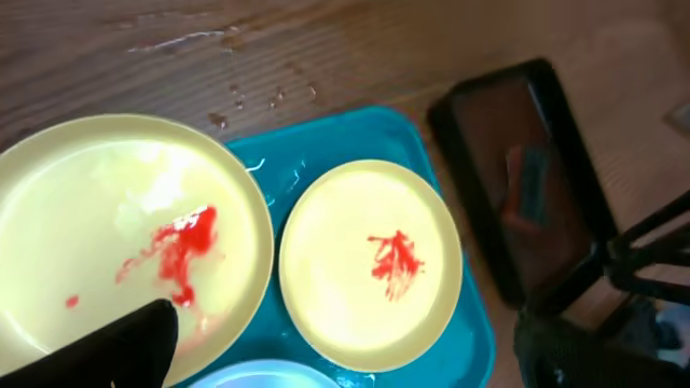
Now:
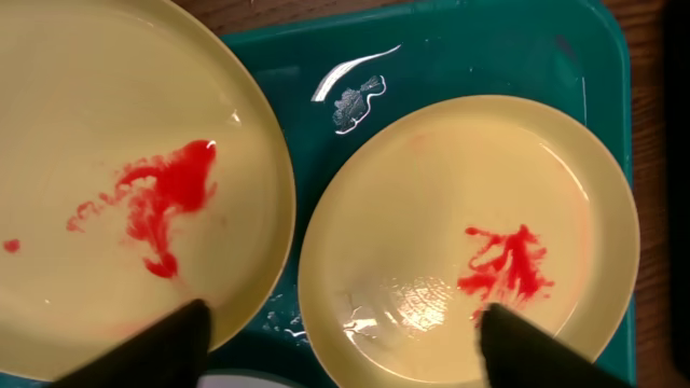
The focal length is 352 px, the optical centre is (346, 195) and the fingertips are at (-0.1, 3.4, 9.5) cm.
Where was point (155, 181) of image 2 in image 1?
[178, 236]
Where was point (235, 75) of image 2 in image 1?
[226, 164]
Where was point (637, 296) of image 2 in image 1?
[470, 263]
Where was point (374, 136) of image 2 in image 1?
[305, 191]
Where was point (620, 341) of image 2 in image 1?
[468, 292]
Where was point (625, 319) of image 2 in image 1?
[466, 278]
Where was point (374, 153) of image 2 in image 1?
[307, 200]
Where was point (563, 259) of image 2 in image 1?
[424, 246]
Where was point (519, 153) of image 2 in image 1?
[384, 189]
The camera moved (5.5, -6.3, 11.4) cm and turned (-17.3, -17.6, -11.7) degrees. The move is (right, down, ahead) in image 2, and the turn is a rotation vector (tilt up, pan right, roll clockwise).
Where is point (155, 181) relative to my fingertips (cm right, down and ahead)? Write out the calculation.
In image 1: (178, 236)
Lens distortion: small
Without the rotation = (178, 236) rotated by (17.3, 17.6, 11.7) degrees = (301, 108)
Shift in x = 301 - 155 = 146 px
Pixels from centre = 301 - 346 = -45 px
Depth = (focal length * move right - pixels from centre * move ahead) / shift = (352 * 5.5 - (-45) * 11.4) / 146 = (1936 - (-513)) / 146 = 2449 / 146 = 16.8 cm
Right of the camera = (x - centre x) * depth / focal length = (155 - 346) * 16.8 / 352 = -9.1 cm
Down from the camera = (y - centre y) * depth / focal length = (181 - 195) * 16.8 / 352 = -0.7 cm
Offset = (right, down, depth) - fingertips = (-9.1, -0.7, 16.8) - (-0.1, 3.4, 9.5) = (-9.0, -4.1, 7.3) cm
Between the fingers? no
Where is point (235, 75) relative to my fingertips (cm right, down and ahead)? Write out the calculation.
In image 1: (226, 164)
Lens distortion: small
Without the rotation = (226, 164) rotated by (17.3, 17.6, 11.7) degrees = (354, 41)
Shift in x = 354 - 235 = 119 px
Pixels from centre = 354 - 346 = 8 px
Depth = (focal length * move right - pixels from centre * move ahead) / shift = (352 * 5.5 - 8 * 11.4) / 119 = (1936 - 91.2) / 119 = 1844.8 / 119 = 15.5 cm
Right of the camera = (x - centre x) * depth / focal length = (235 - 346) * 15.5 / 352 = -4.9 cm
Down from the camera = (y - centre y) * depth / focal length = (75 - 195) * 15.5 / 352 = -5.3 cm
Offset = (right, down, depth) - fingertips = (-4.9, -5.3, 15.5) - (-0.1, 3.4, 9.5) = (-4.8, -8.7, 6.0) cm
Between the fingers? no
